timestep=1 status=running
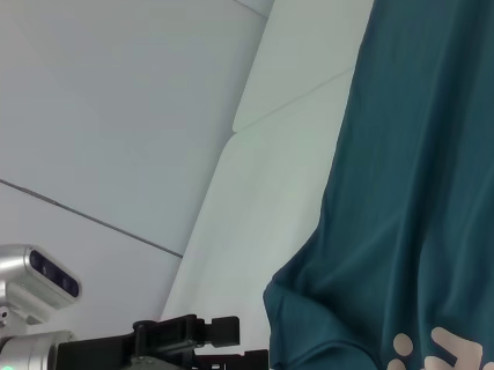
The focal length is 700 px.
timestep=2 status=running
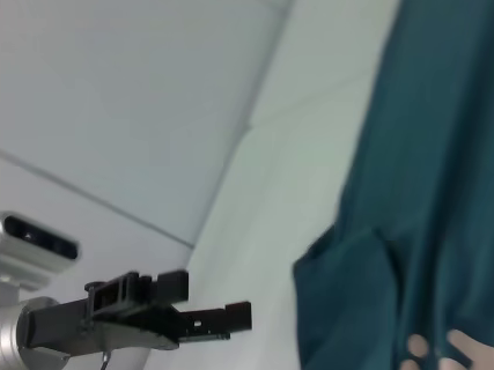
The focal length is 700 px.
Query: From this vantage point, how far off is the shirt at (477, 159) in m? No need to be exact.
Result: 0.47 metres
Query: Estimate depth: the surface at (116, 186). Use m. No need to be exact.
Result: 0.91 metres
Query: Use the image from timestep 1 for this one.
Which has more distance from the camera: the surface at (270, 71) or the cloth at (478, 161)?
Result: the surface at (270, 71)
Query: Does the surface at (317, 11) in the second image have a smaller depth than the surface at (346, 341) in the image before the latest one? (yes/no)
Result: no
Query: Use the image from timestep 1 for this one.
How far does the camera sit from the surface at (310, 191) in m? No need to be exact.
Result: 0.66 metres
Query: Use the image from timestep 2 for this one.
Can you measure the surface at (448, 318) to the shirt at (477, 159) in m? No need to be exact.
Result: 0.11 metres
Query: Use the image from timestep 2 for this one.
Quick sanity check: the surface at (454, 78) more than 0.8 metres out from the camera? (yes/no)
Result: no
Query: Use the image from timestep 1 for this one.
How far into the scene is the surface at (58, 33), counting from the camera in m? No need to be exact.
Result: 0.92 metres
